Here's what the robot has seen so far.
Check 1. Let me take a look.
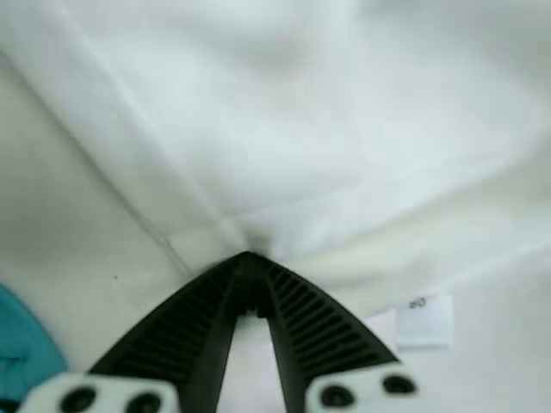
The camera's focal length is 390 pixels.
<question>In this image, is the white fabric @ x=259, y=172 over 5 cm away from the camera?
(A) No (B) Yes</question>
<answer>B</answer>
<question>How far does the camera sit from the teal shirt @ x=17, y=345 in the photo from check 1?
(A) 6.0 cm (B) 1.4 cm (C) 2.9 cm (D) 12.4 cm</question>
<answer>D</answer>
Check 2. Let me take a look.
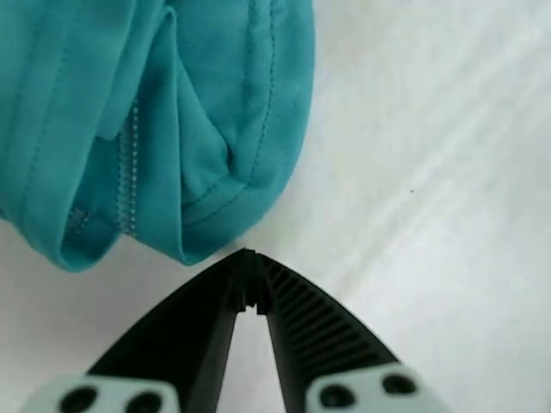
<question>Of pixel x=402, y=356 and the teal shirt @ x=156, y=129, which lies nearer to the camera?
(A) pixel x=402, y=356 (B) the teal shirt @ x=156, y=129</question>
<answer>B</answer>
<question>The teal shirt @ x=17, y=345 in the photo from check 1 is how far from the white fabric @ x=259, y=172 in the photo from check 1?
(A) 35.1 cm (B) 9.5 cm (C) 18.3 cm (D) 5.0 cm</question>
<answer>B</answer>
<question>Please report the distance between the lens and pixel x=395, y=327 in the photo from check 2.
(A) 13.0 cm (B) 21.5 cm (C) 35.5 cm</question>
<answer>A</answer>
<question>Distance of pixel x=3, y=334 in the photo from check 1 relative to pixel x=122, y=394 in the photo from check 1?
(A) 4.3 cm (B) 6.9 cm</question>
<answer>B</answer>
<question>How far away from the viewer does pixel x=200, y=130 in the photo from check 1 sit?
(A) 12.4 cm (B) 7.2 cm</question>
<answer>A</answer>
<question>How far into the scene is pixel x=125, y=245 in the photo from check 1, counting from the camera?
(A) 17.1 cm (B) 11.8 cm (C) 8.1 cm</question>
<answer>B</answer>
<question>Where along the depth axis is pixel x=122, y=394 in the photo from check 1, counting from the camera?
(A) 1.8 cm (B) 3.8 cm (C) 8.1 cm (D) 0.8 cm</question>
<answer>C</answer>
